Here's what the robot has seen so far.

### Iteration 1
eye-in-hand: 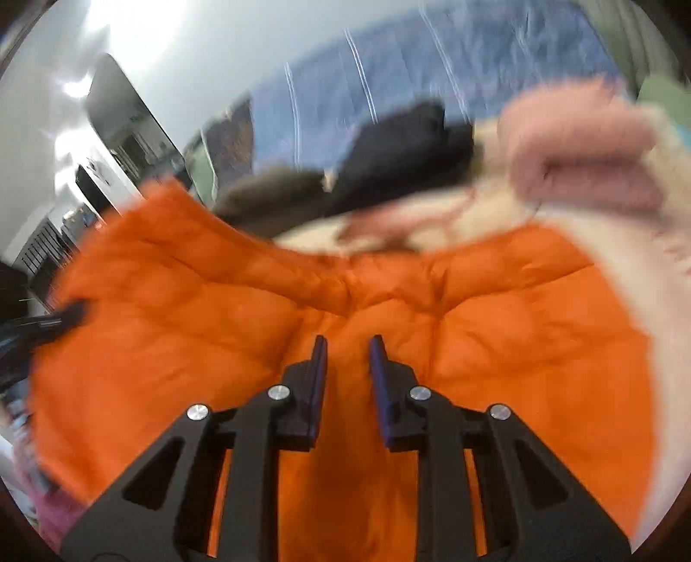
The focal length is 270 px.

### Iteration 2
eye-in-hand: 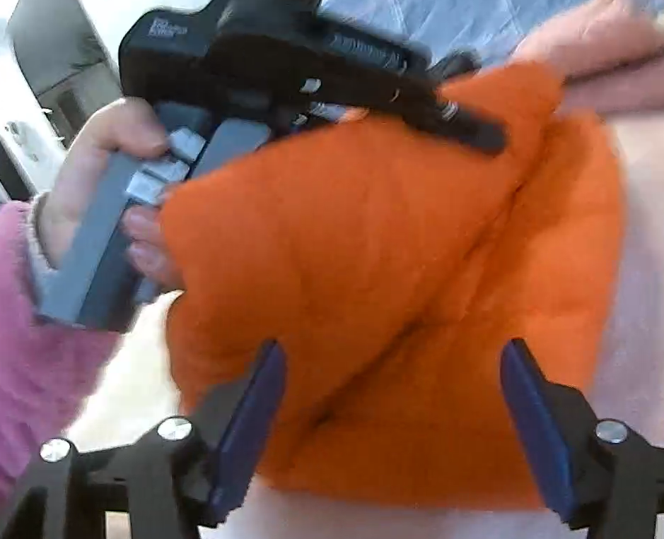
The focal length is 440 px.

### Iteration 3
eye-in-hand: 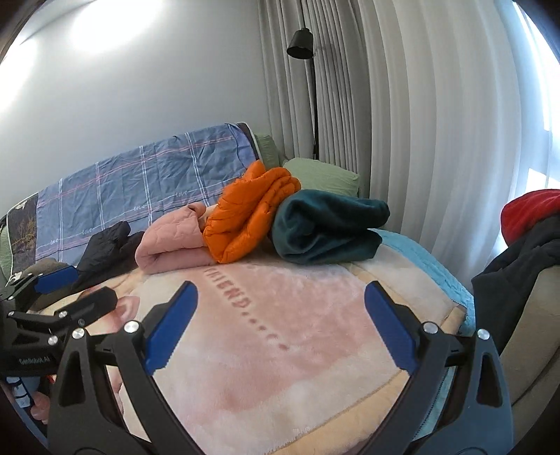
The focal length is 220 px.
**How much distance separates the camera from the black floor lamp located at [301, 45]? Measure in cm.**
73.5 centimetres.

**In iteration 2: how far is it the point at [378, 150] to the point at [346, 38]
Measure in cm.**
4.6 centimetres.

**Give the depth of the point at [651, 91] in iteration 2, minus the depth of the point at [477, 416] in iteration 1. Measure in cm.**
26.1 centimetres.

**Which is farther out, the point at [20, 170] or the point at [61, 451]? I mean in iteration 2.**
The point at [20, 170].

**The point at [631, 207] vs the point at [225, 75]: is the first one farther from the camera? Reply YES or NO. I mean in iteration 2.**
YES.

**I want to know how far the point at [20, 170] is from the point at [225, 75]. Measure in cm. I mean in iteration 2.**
396.1 centimetres.

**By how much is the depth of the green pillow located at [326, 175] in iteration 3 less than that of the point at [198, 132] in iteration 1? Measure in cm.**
47.0 centimetres.

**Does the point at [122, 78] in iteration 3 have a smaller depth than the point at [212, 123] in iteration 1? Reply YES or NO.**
YES.

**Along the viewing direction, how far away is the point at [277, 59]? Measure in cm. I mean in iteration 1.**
94.1 centimetres.

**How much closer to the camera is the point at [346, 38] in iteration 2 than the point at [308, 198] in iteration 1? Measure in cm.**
36.3 centimetres.

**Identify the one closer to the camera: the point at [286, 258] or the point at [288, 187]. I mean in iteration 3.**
The point at [286, 258].

